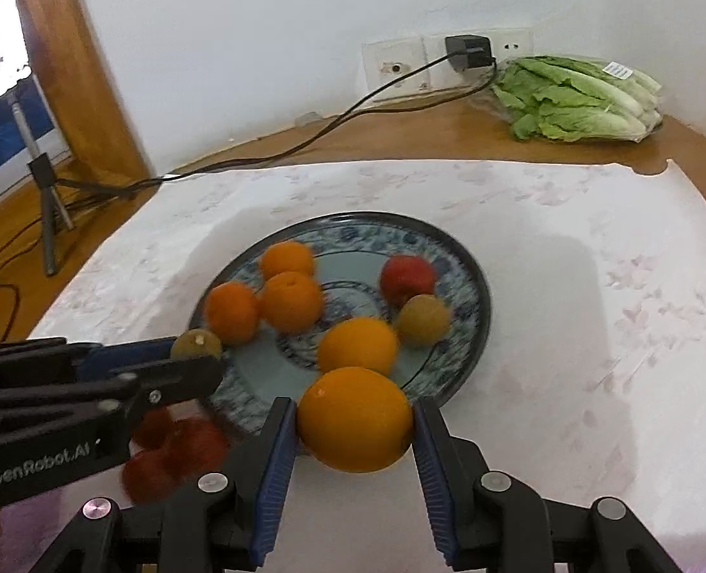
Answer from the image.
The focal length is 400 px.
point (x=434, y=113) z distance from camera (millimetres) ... 461
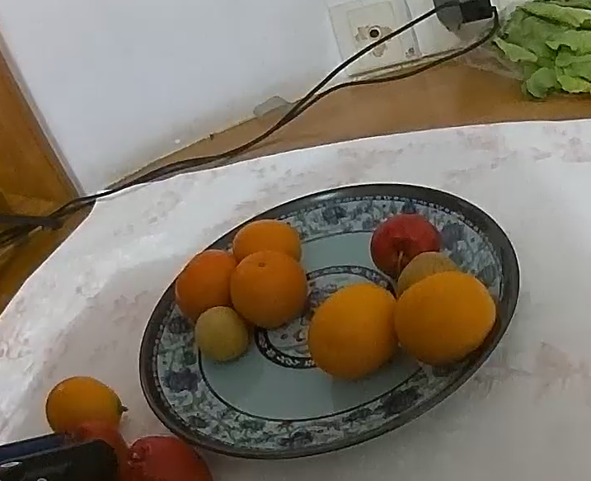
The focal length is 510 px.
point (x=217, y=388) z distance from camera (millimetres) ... 213
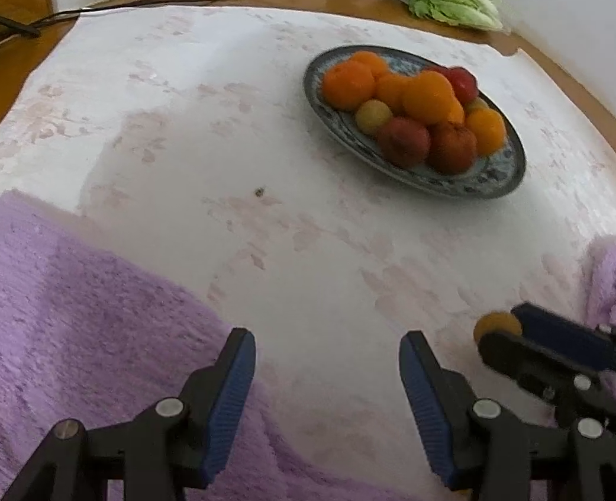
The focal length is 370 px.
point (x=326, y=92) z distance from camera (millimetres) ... 219
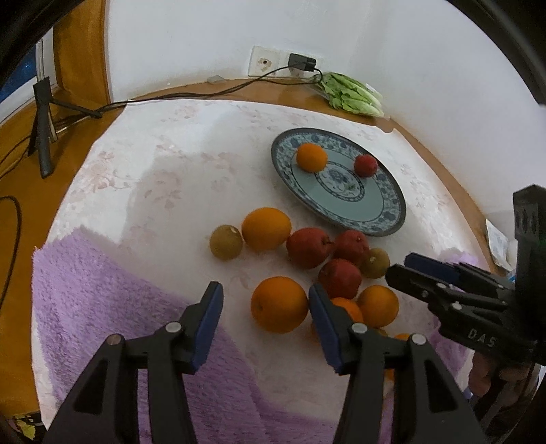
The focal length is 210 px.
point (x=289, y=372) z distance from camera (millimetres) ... 115
